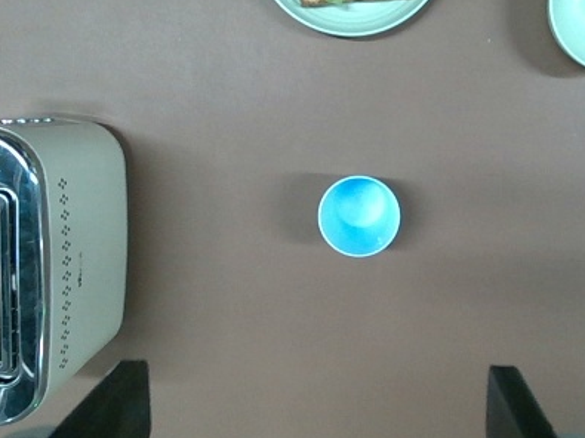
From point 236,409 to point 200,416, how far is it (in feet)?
0.14

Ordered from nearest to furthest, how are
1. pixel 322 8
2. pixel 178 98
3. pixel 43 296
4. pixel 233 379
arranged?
pixel 43 296, pixel 322 8, pixel 178 98, pixel 233 379

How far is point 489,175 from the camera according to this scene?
59.3 cm

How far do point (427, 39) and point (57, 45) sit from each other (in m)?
0.39

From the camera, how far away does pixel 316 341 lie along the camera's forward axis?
654mm

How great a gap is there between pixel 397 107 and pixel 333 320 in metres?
0.24

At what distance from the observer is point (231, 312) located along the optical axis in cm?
66.0

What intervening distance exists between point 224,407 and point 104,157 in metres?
0.31

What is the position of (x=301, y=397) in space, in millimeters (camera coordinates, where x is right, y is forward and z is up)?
(12, 670, -202)

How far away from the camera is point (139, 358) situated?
685mm

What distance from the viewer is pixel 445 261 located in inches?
24.32

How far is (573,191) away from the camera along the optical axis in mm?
584

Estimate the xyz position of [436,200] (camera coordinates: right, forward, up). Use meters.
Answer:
(0.155, 0.606, 0.020)

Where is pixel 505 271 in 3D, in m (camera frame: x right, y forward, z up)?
(0.233, 0.611, -0.058)

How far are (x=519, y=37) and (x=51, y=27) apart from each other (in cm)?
49.2

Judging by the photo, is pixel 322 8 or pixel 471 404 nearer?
pixel 322 8

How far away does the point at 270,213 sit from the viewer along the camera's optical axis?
24.91 inches

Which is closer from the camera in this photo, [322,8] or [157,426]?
[322,8]

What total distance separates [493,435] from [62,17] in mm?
619

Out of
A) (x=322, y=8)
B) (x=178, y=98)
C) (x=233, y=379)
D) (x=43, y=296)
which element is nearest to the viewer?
(x=43, y=296)

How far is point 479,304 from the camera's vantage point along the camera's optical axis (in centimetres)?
62.2

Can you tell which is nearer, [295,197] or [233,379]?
[295,197]

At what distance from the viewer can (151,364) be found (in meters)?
0.68
